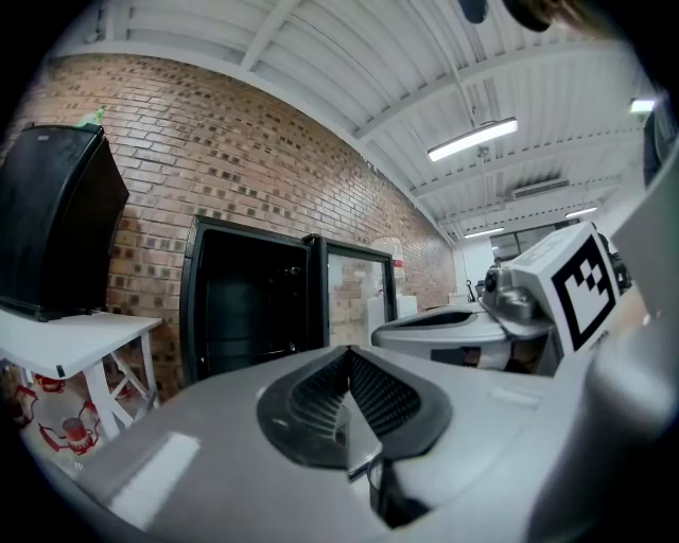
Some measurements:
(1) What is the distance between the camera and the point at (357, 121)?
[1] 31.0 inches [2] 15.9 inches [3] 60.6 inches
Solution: [3] 60.6 inches
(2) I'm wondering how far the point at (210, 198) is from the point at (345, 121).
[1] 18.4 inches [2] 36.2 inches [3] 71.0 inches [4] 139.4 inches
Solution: [3] 71.0 inches
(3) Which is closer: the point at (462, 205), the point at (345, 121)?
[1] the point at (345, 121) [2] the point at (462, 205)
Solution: [1] the point at (345, 121)
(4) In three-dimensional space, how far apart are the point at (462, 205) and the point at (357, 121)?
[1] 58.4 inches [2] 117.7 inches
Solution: [2] 117.7 inches
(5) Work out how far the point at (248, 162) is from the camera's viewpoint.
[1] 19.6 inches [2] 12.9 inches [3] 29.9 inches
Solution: [3] 29.9 inches
